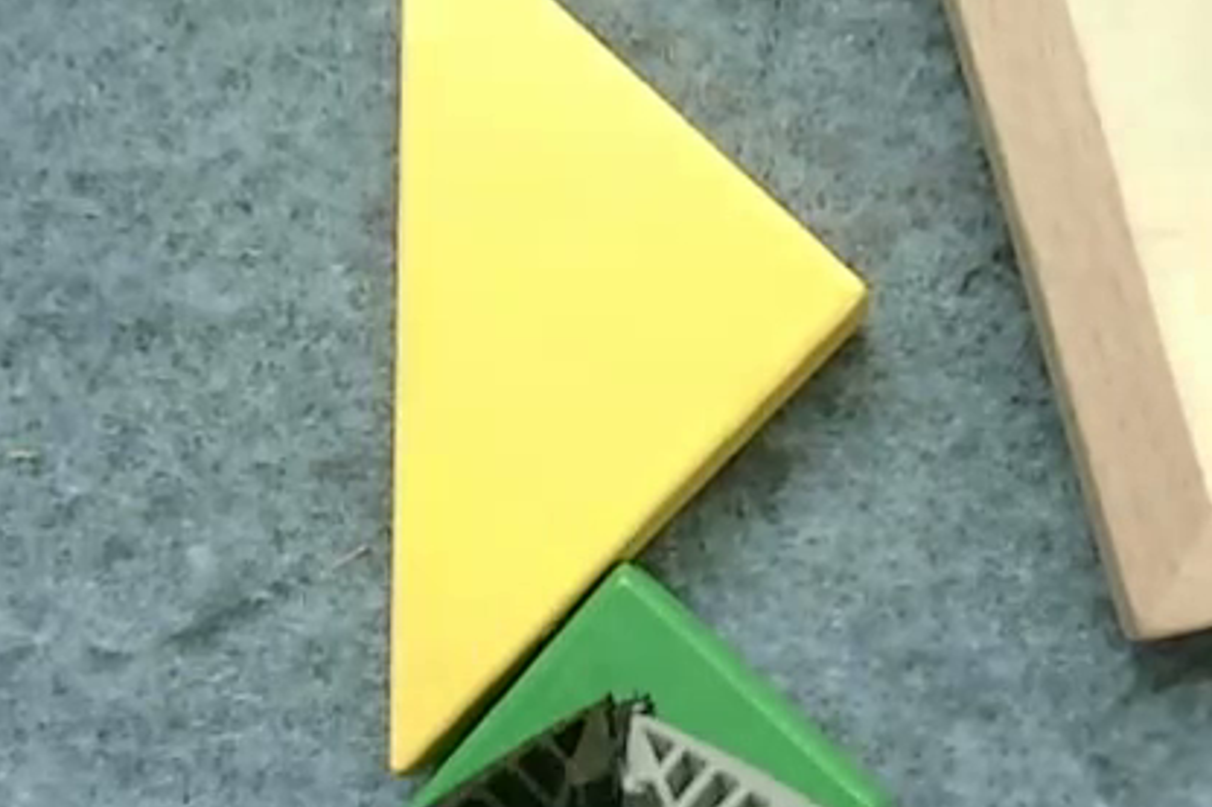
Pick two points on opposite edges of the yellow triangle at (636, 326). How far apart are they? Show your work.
Real size: about 4.9 cm
Edge pixels: (396, 323), (847, 330)
Apparent size = sqrt((847 - 396)^2 + (330 - 323)^2) = 451 px
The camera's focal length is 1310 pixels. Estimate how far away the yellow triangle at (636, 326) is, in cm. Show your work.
Distance = focal length * real size / apparent size = 1310 * 4.9 / 451 = 14.2 cm
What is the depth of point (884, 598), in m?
0.138
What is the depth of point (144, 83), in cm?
15.9
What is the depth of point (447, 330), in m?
0.141
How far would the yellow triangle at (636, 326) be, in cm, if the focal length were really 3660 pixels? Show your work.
Distance = focal length * real size / apparent size = 3660 * 4.9 / 451 = 39.8 cm
